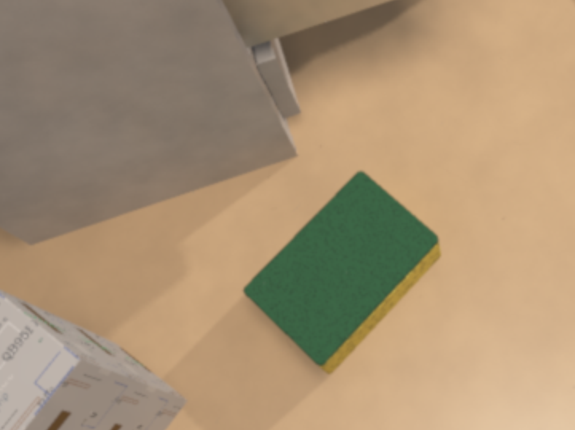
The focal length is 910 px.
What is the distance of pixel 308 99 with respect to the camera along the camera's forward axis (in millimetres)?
629

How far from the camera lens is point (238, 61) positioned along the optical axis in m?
0.487

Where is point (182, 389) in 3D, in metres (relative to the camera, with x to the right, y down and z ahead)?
(-0.064, 0.108, 0.585)

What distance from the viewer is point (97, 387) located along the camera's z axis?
0.465m

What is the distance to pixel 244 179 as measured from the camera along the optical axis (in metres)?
0.620

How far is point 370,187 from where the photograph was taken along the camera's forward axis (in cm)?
55.9

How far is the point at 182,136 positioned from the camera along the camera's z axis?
0.549 metres

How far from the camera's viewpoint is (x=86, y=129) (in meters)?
0.513

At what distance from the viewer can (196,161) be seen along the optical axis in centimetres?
58.5

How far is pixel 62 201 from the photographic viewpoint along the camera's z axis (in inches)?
23.15
